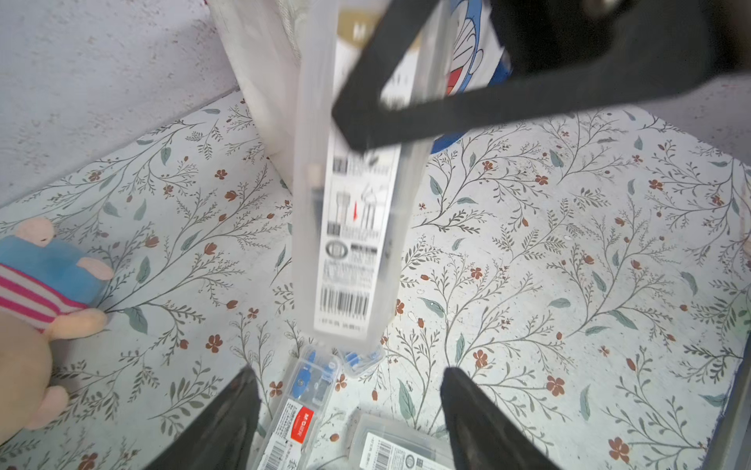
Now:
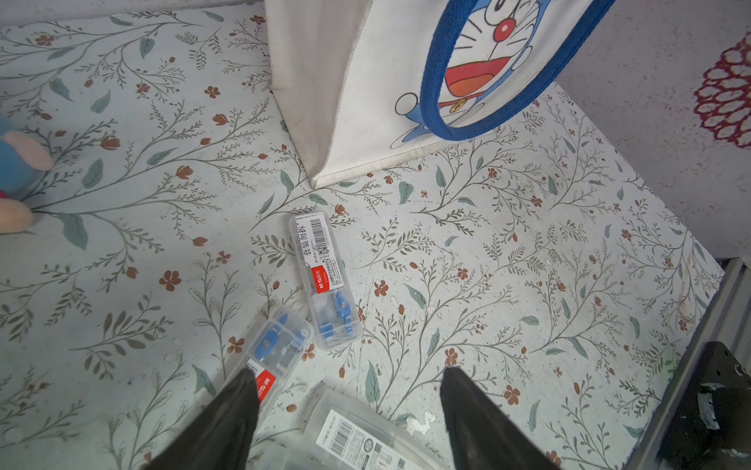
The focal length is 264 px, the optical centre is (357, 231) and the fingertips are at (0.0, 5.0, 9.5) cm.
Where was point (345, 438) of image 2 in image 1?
[386, 458]
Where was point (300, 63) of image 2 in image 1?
[280, 125]
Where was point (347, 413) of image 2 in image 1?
[384, 433]
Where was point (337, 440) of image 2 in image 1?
[379, 461]
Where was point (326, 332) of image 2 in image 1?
[351, 360]
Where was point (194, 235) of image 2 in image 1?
[226, 300]
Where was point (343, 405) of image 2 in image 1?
[379, 426]
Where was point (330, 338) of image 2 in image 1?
[356, 365]
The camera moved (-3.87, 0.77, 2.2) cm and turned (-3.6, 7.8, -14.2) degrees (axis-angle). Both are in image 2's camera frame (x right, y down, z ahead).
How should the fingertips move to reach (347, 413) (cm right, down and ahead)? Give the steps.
Match in image 1: (384, 433)
Lens distortion: small, but non-square pixels can throw off triangulation
Estimated depth ≈ 21.6 cm
Right of the camera ≈ -0.8 cm
Down from the camera ≈ 13.9 cm
From the fingertips = (right, down, depth) − fingertips = (-0.8, 13.9, 21.6) − (0.0, 5.0, 9.5) = (-0.8, 8.9, 12.1) cm
Between the fingers? no
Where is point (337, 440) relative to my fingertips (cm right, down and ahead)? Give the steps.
Match in image 1: (379, 461)
Lens distortion: small, but non-square pixels can throw off triangulation
Estimated depth ≈ 20.6 cm
Right of the camera ≈ -1.5 cm
Down from the camera ≈ 15.3 cm
From the fingertips = (right, down, depth) − fingertips = (-1.5, 15.3, 20.6) − (0.0, 5.0, 9.5) = (-1.5, 10.3, 11.1) cm
Between the fingers? no
